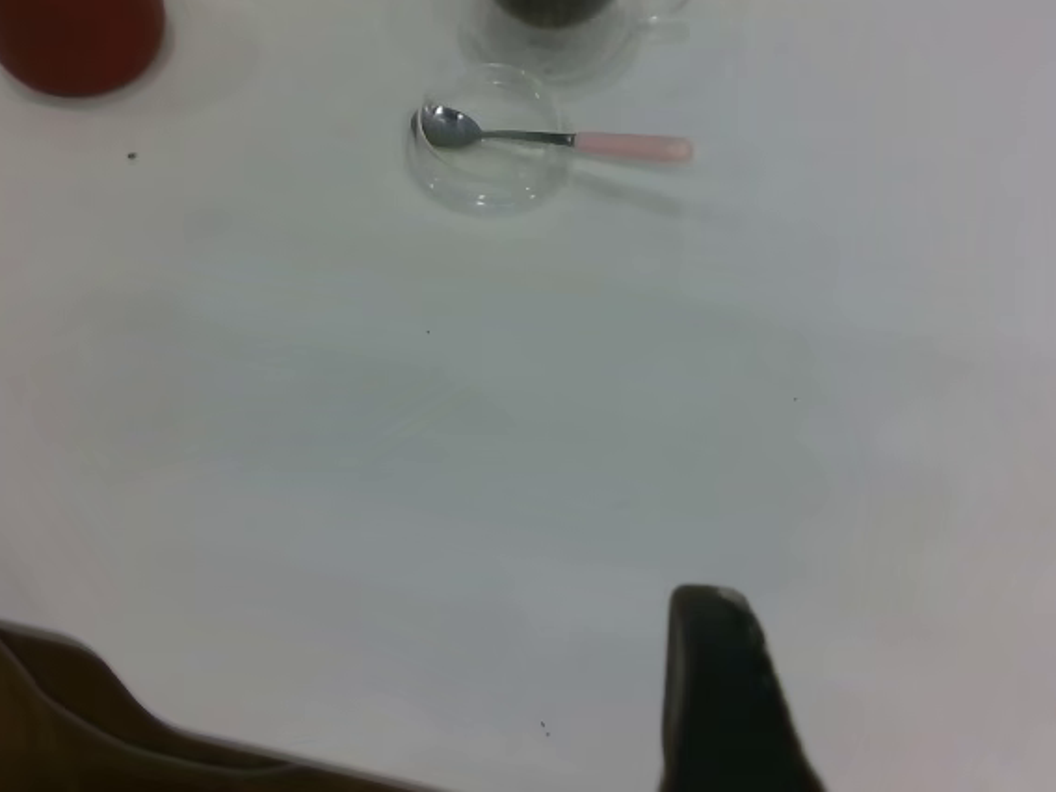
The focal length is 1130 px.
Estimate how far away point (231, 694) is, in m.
0.458
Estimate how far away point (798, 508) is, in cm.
49.9
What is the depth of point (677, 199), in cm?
58.2
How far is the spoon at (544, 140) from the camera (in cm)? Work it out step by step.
Actual size: about 14.0 cm
Edges: (421, 124), (686, 160)
Apparent size = sqrt((686 - 421)^2 + (160 - 124)^2) = 267 px
Depth = focal length * actual size / apparent size = 1130 * 14.0 / 267 = 59.3 cm
